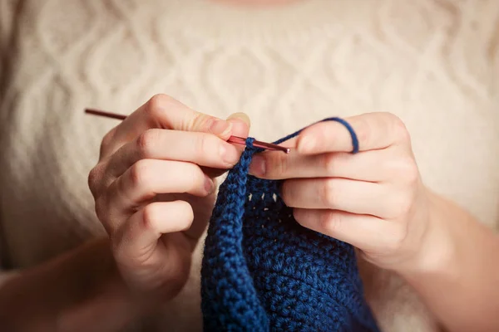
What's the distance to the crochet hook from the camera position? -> It's about 38.9 cm away.
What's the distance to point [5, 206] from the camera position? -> It's about 56.4 cm away.
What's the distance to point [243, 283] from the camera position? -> It's about 37.0 cm away.
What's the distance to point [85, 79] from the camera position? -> It's about 52.6 cm away.
